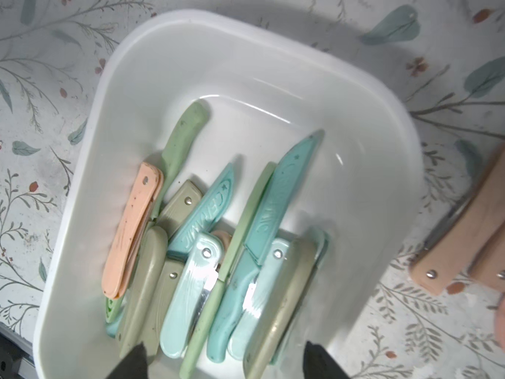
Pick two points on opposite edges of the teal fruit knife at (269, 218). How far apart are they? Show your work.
Real size: about 16.8 cm
Opposite edges: (208, 357), (305, 138)
Apparent size = sqrt((305 - 208)^2 + (357 - 138)^2) = 240 px
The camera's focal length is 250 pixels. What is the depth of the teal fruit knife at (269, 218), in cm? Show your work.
Distance = focal length * real size / apparent size = 250 * 16.8 / 240 = 17.5 cm
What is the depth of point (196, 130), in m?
0.18
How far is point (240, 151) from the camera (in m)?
0.18
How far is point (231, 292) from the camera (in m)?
0.18
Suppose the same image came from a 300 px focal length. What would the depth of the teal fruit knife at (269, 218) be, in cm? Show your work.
Distance = focal length * real size / apparent size = 300 * 16.8 / 240 = 21.0 cm
